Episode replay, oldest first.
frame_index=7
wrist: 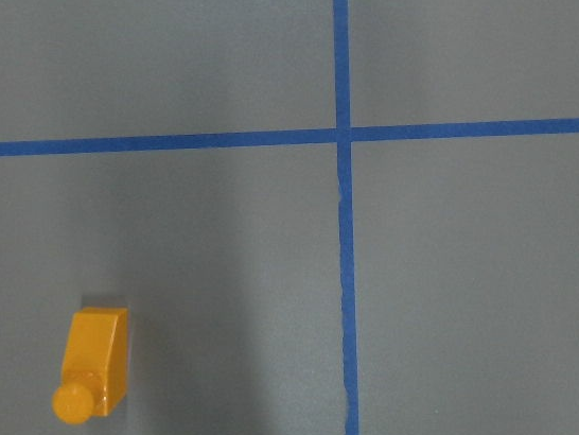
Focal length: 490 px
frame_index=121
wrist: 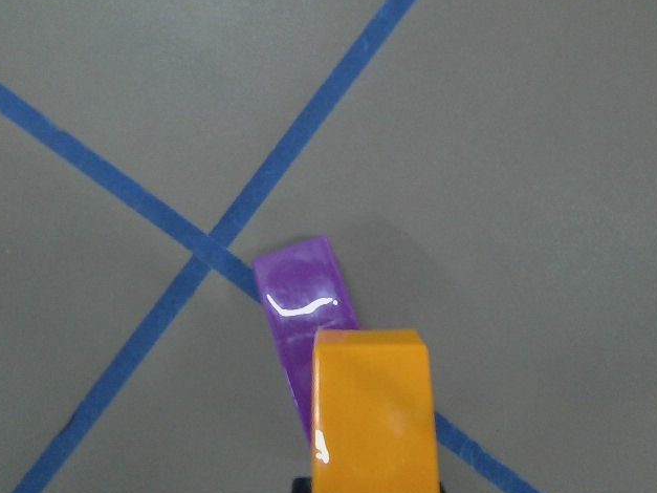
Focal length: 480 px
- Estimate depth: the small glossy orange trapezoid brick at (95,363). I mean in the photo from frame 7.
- 12.6 in.
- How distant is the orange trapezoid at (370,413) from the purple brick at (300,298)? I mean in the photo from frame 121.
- 2.6 in.
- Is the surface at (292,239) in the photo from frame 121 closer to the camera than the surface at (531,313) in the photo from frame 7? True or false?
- True.
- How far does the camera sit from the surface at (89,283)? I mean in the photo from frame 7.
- 13.9 in.
